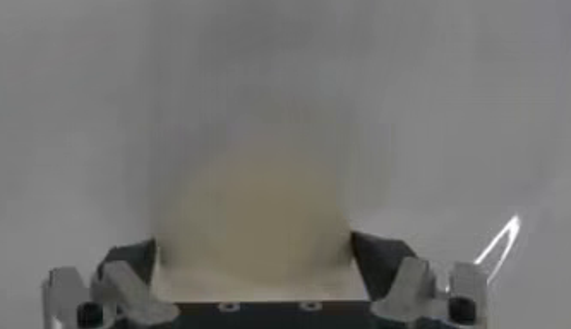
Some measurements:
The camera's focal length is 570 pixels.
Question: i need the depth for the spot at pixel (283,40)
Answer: 9.3 inches

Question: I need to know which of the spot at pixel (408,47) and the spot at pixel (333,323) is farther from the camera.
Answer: the spot at pixel (408,47)

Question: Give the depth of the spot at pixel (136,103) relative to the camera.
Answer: 8.6 inches

